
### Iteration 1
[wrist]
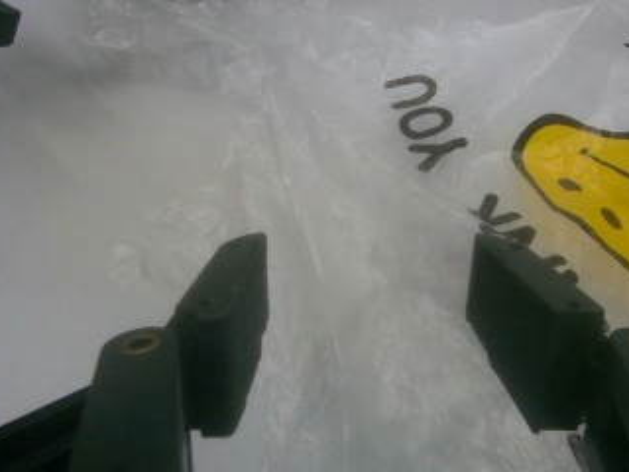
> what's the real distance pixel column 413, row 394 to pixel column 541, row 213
11.7cm
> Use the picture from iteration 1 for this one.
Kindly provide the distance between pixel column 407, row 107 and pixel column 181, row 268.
16.3cm
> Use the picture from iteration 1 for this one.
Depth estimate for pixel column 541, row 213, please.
21.2cm

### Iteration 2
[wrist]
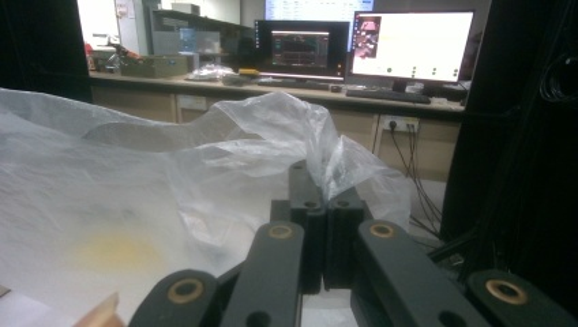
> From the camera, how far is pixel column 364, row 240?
7.0cm
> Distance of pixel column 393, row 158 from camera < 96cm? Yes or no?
no
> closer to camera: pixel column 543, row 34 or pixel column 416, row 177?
pixel column 543, row 34
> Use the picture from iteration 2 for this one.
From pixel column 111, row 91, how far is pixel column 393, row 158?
173.7cm
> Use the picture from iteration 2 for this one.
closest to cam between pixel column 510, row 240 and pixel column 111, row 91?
pixel column 510, row 240
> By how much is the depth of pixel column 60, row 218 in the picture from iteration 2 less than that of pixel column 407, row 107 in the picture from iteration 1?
6.2cm
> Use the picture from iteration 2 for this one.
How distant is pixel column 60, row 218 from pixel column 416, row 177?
168.4cm
